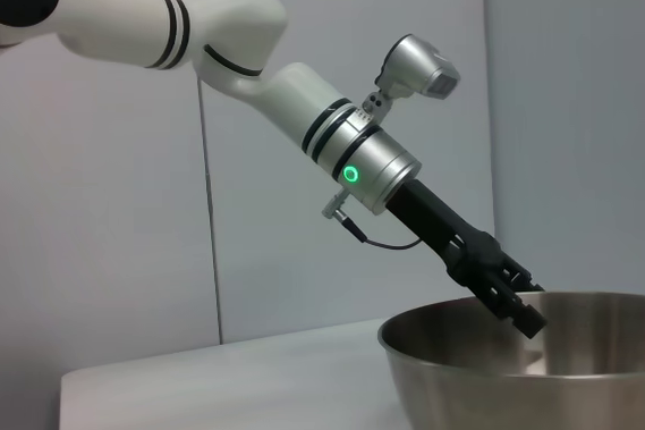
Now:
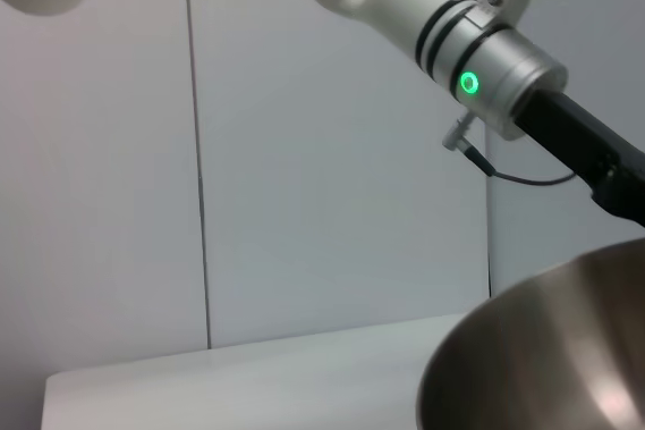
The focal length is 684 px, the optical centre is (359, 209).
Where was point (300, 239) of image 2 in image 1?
[308, 234]
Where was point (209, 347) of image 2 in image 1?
[220, 343]
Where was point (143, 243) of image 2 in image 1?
[153, 241]
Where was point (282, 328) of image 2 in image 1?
[293, 322]
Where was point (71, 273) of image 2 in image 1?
[83, 273]
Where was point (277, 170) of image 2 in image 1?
[283, 166]
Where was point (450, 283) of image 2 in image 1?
hidden
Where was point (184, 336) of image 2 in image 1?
[195, 332]
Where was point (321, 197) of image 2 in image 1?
[328, 192]
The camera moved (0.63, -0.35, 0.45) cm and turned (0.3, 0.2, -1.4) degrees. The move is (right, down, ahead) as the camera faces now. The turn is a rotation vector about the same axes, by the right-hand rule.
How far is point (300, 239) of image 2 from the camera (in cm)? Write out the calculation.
Same point in image 1: (308, 234)
Lens distortion: small
Without the rotation = (308, 234) rotated by (-0.3, -0.2, 1.4) degrees = (305, 236)
Parallax in x = 305 - 300 = 5 px, too small to triangulate
Depth ≈ 87.7 cm
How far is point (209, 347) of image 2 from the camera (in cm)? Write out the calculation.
Same point in image 1: (220, 343)
Lens distortion: small
Without the rotation = (220, 343) rotated by (-0.3, -0.2, 1.4) degrees = (214, 343)
Parallax in x = 214 - 209 = 5 px, too small to triangulate
Depth ≈ 83.2 cm
